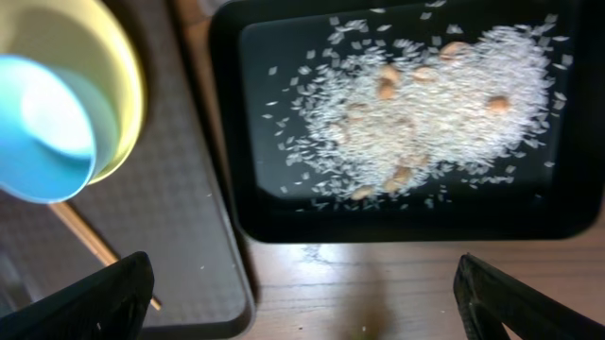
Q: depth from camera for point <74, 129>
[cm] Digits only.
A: 29.3
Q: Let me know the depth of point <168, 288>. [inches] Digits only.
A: 13.5
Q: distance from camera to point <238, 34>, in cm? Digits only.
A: 24.5
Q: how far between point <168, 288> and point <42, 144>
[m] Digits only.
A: 0.192
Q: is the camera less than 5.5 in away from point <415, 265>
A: no
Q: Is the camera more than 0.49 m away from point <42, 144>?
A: no
